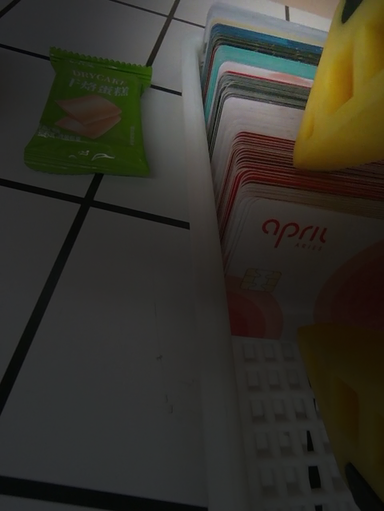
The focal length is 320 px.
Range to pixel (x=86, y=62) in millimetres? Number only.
165
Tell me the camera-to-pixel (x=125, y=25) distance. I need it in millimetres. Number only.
225
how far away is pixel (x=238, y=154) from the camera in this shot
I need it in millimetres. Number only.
88
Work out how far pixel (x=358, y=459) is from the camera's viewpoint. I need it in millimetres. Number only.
60
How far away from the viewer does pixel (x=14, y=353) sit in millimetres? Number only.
100
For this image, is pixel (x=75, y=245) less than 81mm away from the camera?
no
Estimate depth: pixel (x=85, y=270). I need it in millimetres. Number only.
120
